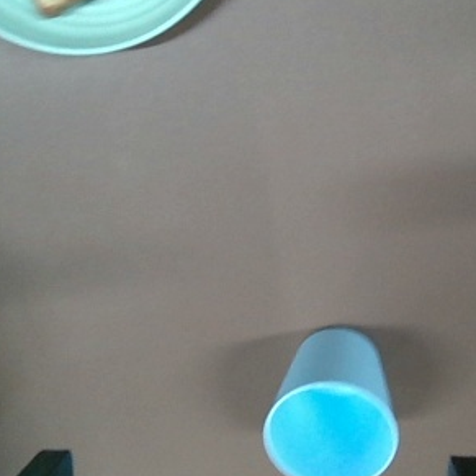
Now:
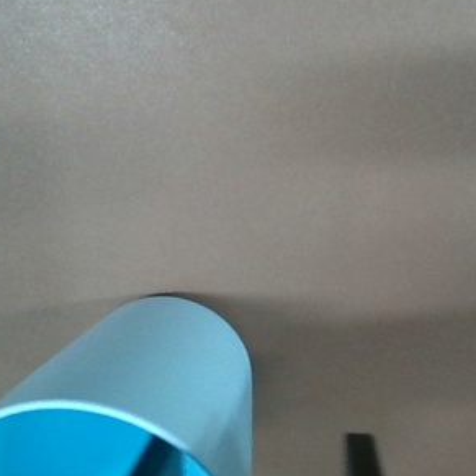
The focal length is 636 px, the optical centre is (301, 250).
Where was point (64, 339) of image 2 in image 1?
[282, 349]
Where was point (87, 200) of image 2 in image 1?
[296, 283]
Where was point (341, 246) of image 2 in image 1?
[421, 299]
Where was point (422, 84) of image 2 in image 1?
[459, 225]
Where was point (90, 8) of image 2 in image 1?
[301, 199]
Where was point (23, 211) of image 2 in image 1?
[265, 289]
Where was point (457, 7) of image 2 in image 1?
[474, 191]
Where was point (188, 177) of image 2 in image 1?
[346, 271]
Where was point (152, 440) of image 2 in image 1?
on the gripper
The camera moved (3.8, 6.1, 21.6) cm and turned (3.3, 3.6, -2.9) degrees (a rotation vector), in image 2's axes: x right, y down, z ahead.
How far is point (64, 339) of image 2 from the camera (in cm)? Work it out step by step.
Same point in image 1: (282, 349)
Lens distortion: small
With the camera's turn undone = (282, 349) rotated by (-3.3, -3.6, 2.9) degrees = (235, 385)
Disparity in x = 235 − 64 = 171 px
Pixels from centre = 235 − 301 = -66 px
Depth = (focal length × move right − pixels from centre × move ahead) / disparity = (636 × 3.8 − (-66) × 21.6) / 171 = (2416.8 − (-1425.6)) / 171 = 3842.4 / 171 = 22.5 cm
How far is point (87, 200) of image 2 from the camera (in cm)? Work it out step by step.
Same point in image 1: (296, 283)
Lens distortion: small
With the camera's turn undone = (296, 283) rotated by (-3.3, -3.6, 2.9) degrees = (253, 319)
Disparity in x = 253 − 87 = 166 px
Pixels from centre = 253 − 301 = -48 px
Depth = (focal length × move right − pixels from centre × move ahead) / disparity = (636 × 3.8 − (-48) × 21.6) / 166 = (2416.8 − (-1036.8)) / 166 = 3453.6 / 166 = 20.8 cm
